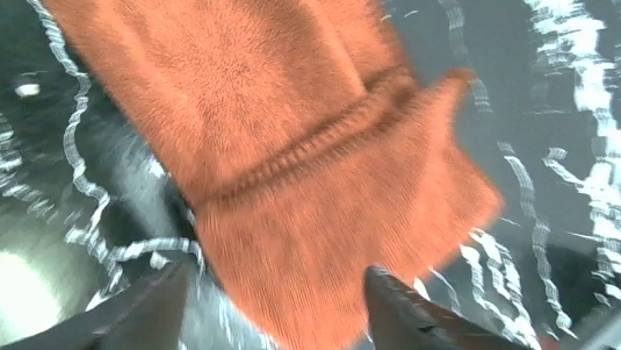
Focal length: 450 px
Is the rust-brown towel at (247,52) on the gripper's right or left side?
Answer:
Left.
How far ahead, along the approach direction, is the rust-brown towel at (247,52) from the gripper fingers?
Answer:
102 mm.
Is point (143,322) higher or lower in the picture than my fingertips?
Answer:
Lower.
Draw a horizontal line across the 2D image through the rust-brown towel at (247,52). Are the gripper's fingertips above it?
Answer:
No.
